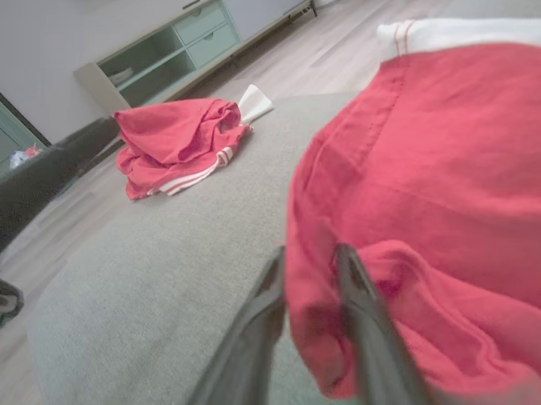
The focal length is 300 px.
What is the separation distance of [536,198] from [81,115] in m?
2.466

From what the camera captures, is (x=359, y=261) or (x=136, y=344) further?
(x=136, y=344)

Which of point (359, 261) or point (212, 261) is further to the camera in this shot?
point (212, 261)

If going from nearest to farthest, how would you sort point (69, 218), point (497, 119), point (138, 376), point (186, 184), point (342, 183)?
point (497, 119) → point (342, 183) → point (138, 376) → point (186, 184) → point (69, 218)

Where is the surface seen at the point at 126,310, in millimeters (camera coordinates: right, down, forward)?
(-122, 93, 259)

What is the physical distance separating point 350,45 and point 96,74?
58.34 inches

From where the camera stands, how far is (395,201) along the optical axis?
0.101 metres

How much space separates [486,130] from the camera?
0.090 m

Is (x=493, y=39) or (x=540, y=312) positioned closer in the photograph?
(x=540, y=312)

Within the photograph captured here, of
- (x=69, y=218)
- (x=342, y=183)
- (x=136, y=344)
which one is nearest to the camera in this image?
(x=342, y=183)

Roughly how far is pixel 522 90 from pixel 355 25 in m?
2.386

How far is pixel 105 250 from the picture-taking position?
0.362 m

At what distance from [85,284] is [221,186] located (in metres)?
0.179

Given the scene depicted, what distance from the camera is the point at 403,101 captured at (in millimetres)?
124

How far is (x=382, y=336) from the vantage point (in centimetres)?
6.1

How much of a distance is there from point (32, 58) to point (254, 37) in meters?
1.442

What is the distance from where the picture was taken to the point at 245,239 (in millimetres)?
241

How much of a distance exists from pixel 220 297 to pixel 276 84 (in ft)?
5.866

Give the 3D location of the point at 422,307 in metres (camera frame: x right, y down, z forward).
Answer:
(0.046, 0.032, 0.082)

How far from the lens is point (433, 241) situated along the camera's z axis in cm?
9.1

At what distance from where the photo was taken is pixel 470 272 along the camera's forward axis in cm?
8.2

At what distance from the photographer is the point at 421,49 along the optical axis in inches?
4.85

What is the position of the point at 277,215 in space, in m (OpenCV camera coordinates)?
(0.006, 0.011, 0.243)
